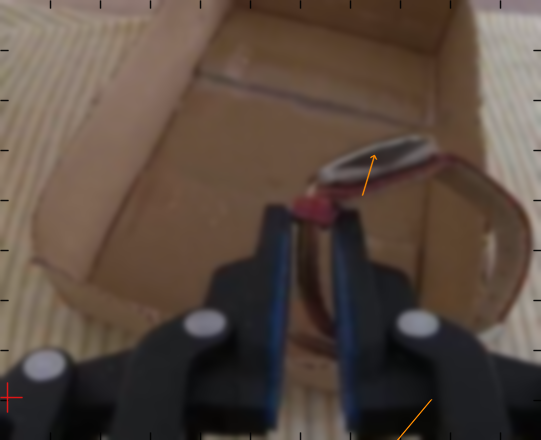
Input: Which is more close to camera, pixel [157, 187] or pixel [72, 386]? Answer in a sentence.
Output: Pretty sure it's pixel [72, 386].
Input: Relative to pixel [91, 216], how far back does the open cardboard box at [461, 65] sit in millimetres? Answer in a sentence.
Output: The gap is 46 millimetres.
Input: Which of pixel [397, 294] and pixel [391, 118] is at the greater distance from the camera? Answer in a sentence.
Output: Pixel [391, 118] is further away.
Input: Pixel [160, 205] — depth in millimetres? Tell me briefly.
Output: Around 265 millimetres.
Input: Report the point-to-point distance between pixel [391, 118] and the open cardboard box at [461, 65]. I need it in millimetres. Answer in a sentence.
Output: The distance is about 54 millimetres.
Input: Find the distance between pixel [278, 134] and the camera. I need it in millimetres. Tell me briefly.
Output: 295 millimetres, roughly.
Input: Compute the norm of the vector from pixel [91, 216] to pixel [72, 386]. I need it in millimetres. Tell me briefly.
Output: Close to 171 millimetres.
